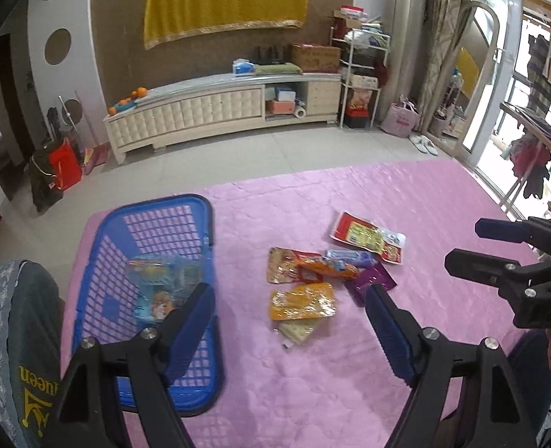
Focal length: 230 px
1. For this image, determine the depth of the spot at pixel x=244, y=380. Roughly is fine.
9 inches from the camera.
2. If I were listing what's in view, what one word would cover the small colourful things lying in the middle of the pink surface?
Packets
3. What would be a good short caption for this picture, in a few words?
Open blue bin in a lived-in room
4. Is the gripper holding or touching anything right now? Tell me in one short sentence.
The gripper isn't holding or touching anything.
